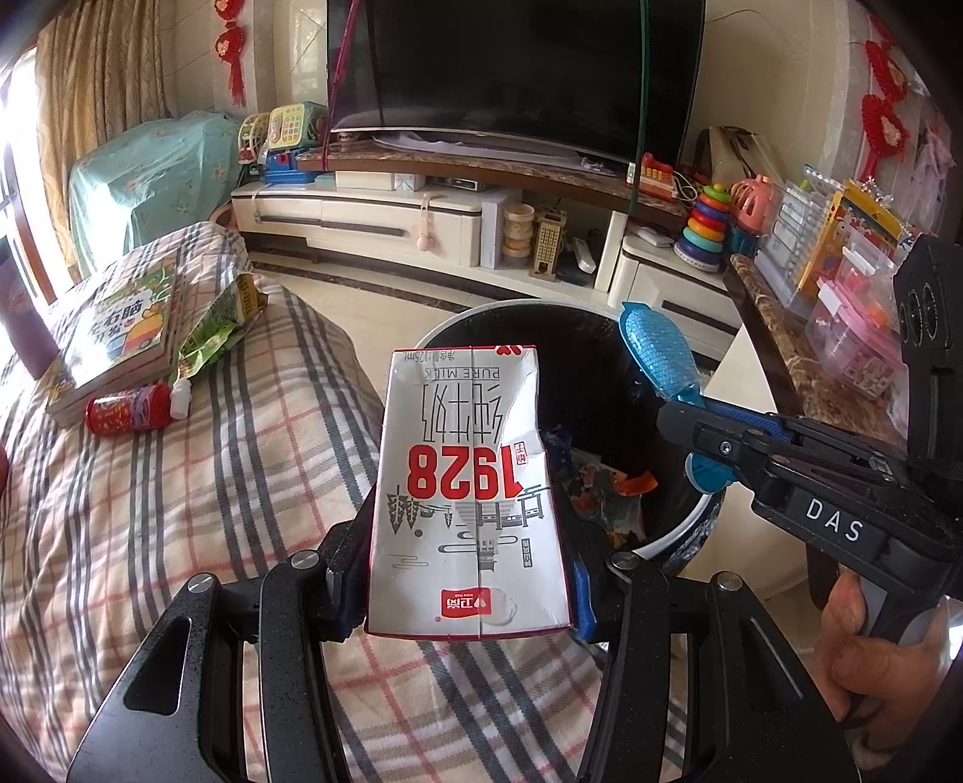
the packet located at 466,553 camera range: 0.082 m
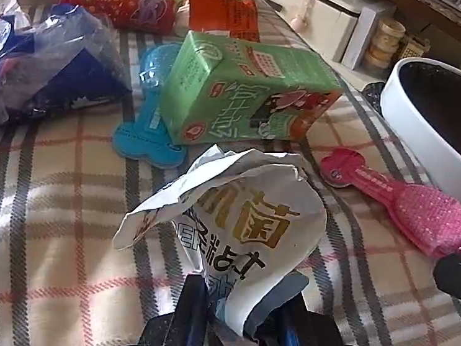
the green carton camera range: 0.164 m
